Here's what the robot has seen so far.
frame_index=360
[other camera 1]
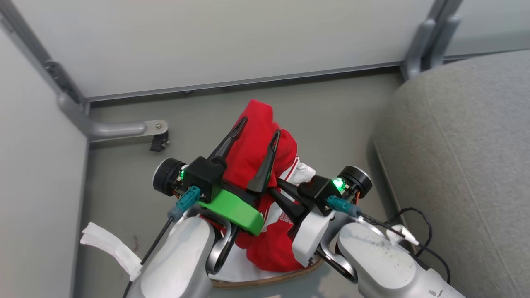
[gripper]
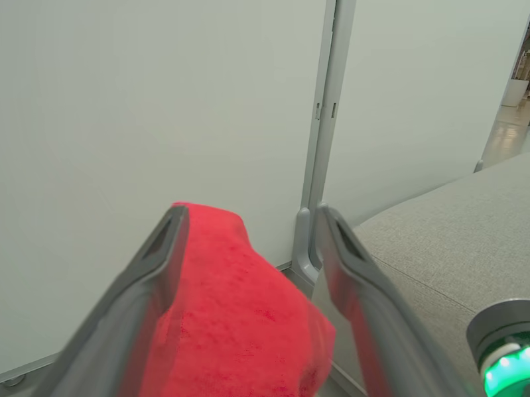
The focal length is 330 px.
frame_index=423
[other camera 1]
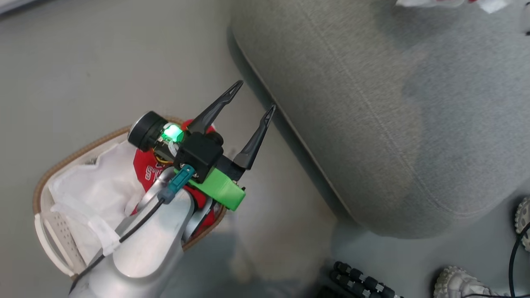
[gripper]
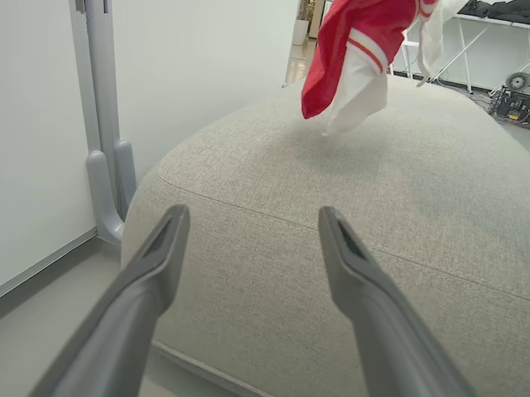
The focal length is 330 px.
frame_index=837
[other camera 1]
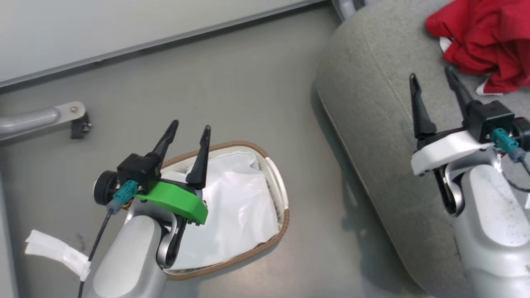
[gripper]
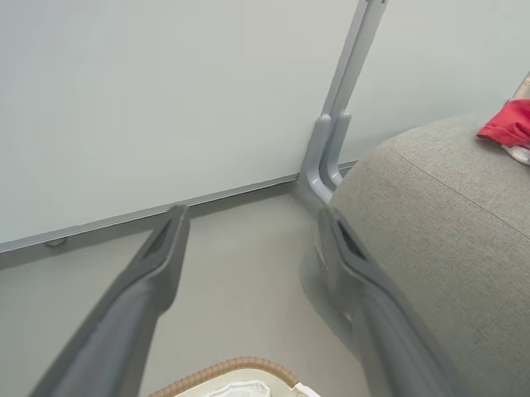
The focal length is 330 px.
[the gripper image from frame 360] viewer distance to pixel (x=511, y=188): 69 cm
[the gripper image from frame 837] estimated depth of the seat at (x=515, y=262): 34 cm
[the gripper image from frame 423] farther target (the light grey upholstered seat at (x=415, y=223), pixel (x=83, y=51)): pixel (x=83, y=51)
